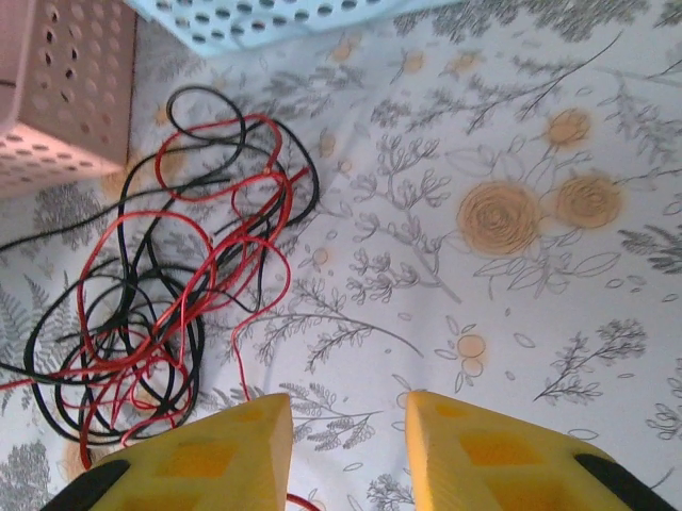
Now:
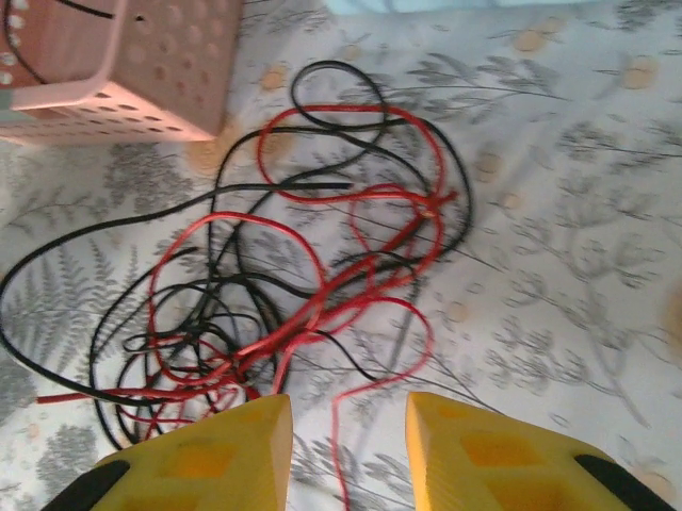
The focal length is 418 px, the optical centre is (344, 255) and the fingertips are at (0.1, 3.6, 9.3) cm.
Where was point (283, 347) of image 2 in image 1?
[193, 316]
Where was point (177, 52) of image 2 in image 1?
[78, 101]
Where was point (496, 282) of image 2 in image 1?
[344, 227]
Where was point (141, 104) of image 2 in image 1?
[50, 142]
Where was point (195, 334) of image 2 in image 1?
[124, 326]
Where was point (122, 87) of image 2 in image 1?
[30, 127]
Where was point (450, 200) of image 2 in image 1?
[303, 175]
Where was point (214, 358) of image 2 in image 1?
[142, 342]
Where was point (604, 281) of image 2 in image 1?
[416, 207]
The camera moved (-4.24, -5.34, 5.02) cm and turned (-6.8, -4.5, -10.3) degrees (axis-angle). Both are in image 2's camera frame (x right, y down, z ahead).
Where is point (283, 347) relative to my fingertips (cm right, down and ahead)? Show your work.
Match in image 1: (193, 316)
Lens distortion: small
With the camera's turn undone = (193, 316) rotated by (6.8, 4.5, 10.3) degrees = (226, 241)
Shift in y = 241 - 347 = -106 px
Pixels from centre = 241 - 255 = -14 px
Depth = (focal length · move down - pixels from centre · move ahead) / shift = (418 · (-5.34) - (-14) · 5.02) / (-106) = (-2232.12 - (-70.28)) / (-106) = -2161.84 / (-106) = 20.4 cm
Right of the camera = (x - centre x) · depth / focal length = (283 - 344) · 20.4 / 418 = -3.0 cm
Down from the camera = (y - centre y) · depth / focal length = (347 - 255) · 20.4 / 418 = 4.5 cm
Offset = (right, down, depth) - fingertips = (-3.0, 4.5, 20.4) - (0.1, 3.6, 9.3) = (-3.1, 0.9, 11.1) cm
Is that point where the fingertips would close? no
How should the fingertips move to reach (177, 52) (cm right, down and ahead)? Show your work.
Match in image 1: (78, 101)
Lens distortion: small
With the camera's turn undone = (78, 101) rotated by (6.8, 4.5, 10.3) degrees = (144, 6)
Shift in y = 6 - 52 = -46 px
Pixels from centre = 6 - 255 = -249 px
Depth = (focal length · move down - pixels from centre · move ahead) / shift = (418 · (-5.34) - (-249) · 5.02) / (-46) = (-2232.12 - (-1249.98)) / (-46) = -982.14 / (-46) = 21.4 cm
Right of the camera ≈ -8.6 cm
Down from the camera ≈ -10.5 cm
Offset = (right, down, depth) - fingertips = (-8.6, -10.5, 21.4) - (0.1, 3.6, 9.3) = (-8.7, -14.1, 12.1) cm
Is that point where the fingertips would close? no
